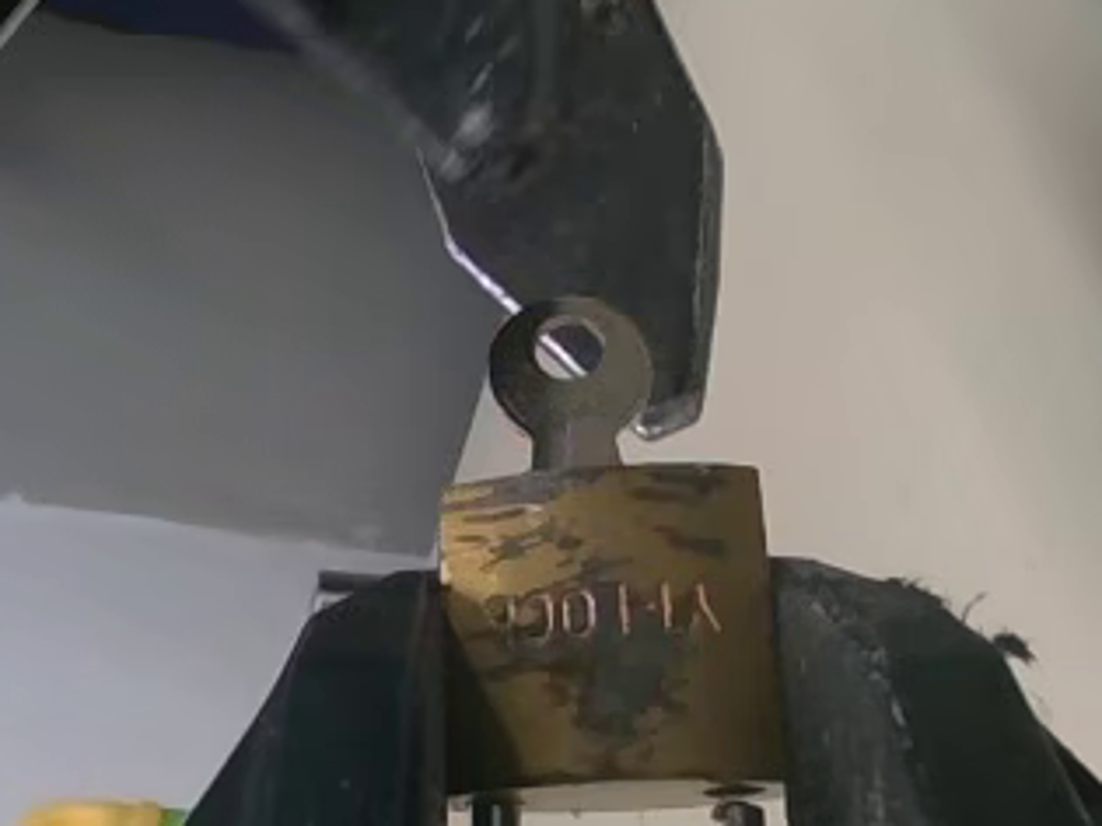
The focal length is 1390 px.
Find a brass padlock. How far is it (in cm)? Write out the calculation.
Location: (606, 579)
Edges: (441, 561), (763, 545)
Span in the image = √((763 − 441)² + (561 − 545)²) = 322 px
Real span ≈ 2.3 cm
Distance from the camera = focal length × real span ÷ span in the image = 1390 × 2.3 ÷ 322 = 9.9 cm
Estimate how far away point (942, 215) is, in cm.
26.9
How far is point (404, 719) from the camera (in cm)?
7.6
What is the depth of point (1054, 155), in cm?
23.3
